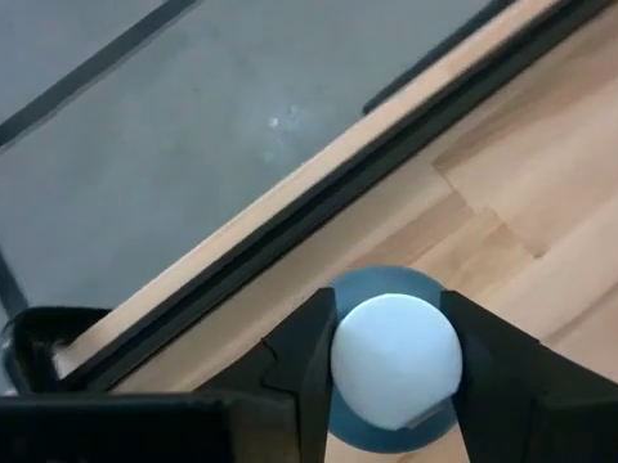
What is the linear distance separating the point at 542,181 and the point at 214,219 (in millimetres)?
1044

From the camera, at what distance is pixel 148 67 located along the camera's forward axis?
1.370 metres

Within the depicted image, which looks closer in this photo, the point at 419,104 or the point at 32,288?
the point at 419,104

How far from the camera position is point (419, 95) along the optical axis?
257 mm

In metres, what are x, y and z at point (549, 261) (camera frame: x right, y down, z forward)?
(0.142, 0.018, 0.233)

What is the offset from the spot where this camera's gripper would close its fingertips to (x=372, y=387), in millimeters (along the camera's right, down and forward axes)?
(-8, 11, -26)

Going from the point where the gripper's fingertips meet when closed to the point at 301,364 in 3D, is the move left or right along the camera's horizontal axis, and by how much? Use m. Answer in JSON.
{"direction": "left", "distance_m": 0.022}

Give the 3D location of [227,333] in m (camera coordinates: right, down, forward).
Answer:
(-0.051, 0.064, 0.266)

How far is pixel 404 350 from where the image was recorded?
0.082 m

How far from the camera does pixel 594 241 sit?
23.0 centimetres

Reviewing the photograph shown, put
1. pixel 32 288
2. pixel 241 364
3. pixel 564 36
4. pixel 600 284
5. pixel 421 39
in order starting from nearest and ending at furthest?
pixel 241 364 < pixel 600 284 < pixel 564 36 < pixel 421 39 < pixel 32 288

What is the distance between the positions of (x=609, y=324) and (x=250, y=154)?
1.090 m

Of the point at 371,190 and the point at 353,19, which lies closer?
the point at 371,190

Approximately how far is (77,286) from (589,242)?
1.326 m

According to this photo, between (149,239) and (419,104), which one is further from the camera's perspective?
(149,239)

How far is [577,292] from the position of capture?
22.7 centimetres

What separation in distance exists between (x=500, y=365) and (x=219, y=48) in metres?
1.424

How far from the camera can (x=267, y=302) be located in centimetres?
26.5

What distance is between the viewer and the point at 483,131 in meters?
0.257

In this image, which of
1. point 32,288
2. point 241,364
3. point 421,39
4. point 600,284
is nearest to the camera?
point 241,364

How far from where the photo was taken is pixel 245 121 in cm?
124.8

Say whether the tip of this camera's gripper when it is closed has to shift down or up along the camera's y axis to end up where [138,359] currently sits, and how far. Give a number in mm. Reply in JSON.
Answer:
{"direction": "down", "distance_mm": 59}

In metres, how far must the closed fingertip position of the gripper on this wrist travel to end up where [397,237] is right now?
0.152

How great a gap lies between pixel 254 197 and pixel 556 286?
1.015 metres

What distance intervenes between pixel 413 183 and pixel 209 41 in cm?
127.4

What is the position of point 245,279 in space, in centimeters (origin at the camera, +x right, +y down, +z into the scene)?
(-3.9, 3.0, 26.6)

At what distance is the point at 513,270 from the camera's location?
9.32 inches
